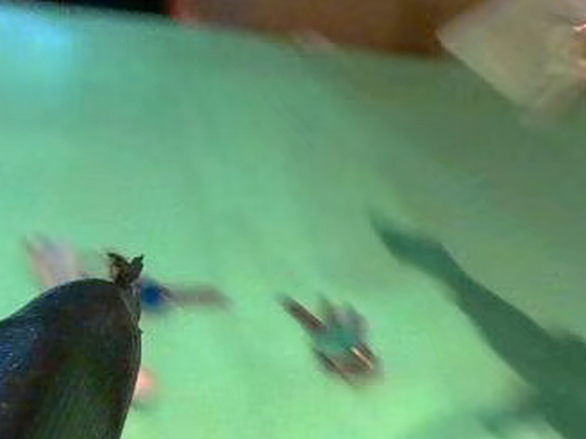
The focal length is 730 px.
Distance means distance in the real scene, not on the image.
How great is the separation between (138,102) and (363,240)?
18.1 centimetres

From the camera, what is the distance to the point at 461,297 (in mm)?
389

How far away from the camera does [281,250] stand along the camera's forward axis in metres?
0.385

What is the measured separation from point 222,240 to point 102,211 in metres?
0.063

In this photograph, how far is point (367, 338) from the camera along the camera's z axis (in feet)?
1.134

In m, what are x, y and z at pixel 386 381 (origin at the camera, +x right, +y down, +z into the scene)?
(0.043, 0.074, 0.326)

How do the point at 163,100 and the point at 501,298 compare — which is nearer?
the point at 501,298

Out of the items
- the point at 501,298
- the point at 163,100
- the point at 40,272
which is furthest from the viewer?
the point at 163,100

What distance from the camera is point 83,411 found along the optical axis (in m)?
0.077

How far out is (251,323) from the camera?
0.335 meters

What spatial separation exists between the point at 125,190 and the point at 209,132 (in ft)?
0.292

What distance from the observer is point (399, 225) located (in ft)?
1.410

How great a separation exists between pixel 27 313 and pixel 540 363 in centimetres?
32.4

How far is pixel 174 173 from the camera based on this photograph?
422mm

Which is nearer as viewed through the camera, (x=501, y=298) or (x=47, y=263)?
(x=47, y=263)

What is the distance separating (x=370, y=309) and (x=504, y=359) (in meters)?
0.071

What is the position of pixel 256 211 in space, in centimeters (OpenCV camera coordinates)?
(-2.0, -0.4, 40.9)

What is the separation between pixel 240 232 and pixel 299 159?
0.096 meters

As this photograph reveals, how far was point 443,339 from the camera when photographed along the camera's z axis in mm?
357

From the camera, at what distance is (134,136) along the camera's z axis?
446 millimetres

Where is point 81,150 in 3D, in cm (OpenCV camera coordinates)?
(-12.1, -3.9, 42.1)

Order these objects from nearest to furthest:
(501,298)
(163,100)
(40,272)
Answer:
(40,272), (501,298), (163,100)

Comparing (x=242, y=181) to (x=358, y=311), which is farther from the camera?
(x=242, y=181)
